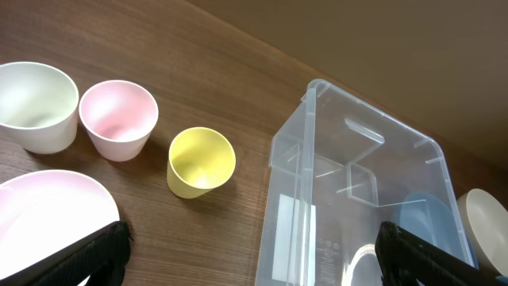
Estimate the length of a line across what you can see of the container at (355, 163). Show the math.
Physical size ≈ 28.4 cm
Opposite edges: (270, 182), (450, 182)
Size in the image = 450 - 270 = 180 px
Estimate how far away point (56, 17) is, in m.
0.380
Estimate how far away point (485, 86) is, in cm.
58.0
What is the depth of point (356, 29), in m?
0.517
